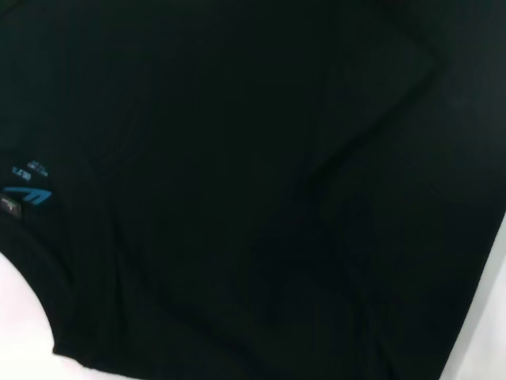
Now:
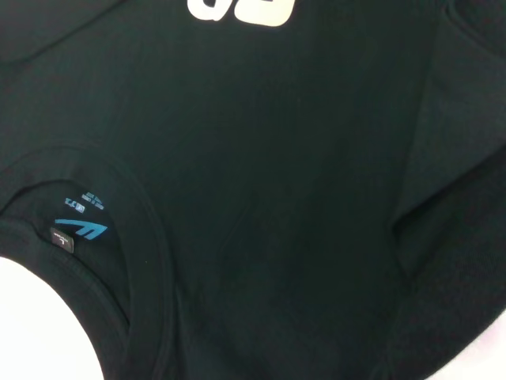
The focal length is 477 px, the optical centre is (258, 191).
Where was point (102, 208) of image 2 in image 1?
[46, 175]
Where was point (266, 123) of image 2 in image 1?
[198, 89]
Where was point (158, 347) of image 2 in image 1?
[102, 302]
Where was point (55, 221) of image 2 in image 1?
[4, 189]
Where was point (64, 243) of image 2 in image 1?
[12, 208]
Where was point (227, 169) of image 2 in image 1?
[163, 133]
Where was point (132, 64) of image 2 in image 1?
[72, 35]
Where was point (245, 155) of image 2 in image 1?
[179, 120]
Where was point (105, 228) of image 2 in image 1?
[50, 193]
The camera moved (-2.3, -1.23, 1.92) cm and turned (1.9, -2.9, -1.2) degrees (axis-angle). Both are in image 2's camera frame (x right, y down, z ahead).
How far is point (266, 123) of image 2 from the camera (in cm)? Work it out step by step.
In image 1: (198, 89)
Lens distortion: small
Corrected for the turn = (198, 89) rotated by (-1.9, 2.9, 1.2) degrees = (225, 105)
Parallax in x = 225 - 266 = -41 px
Pixels from centre = 225 - 258 = -33 px
Depth = (focal length · move right - pixels from centre · move ahead) / parallax = (477 · (-2.3) - (-33) · 1.92) / (-41) = (-1097.1 - (-63.36)) / (-41) = -1033.74 / (-41) = 25.2 cm
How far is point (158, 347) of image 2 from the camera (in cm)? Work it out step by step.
In image 1: (102, 302)
Lens distortion: small
Corrected for the turn = (102, 302) rotated by (-1.9, 2.9, 1.2) degrees = (125, 314)
Parallax in x = 125 - 158 = -33 px
Pixels from centre = 125 - 258 = -133 px
Depth = (focal length · move right - pixels from centre · move ahead) / parallax = (477 · (-2.3) - (-133) · 1.92) / (-33) = (-1097.1 - (-255.36)) / (-33) = -841.74 / (-33) = 25.5 cm
